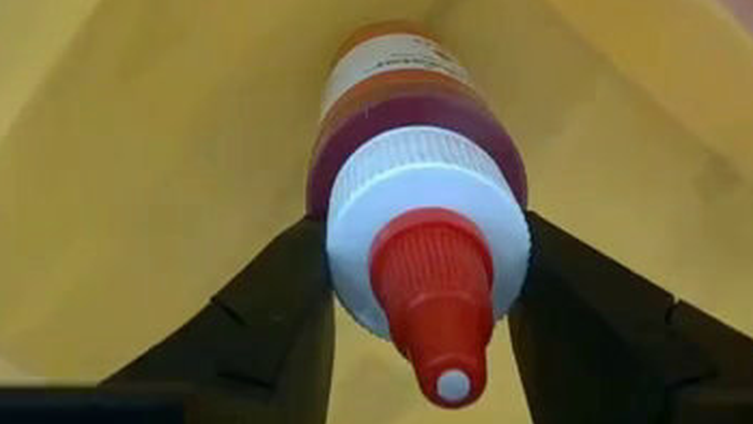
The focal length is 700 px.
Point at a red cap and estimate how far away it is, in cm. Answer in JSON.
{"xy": [429, 257], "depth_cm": 8.3}
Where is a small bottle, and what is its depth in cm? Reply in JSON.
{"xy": [414, 175], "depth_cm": 9.0}
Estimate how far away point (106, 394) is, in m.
0.034
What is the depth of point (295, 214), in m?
0.191
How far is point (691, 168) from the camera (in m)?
0.202
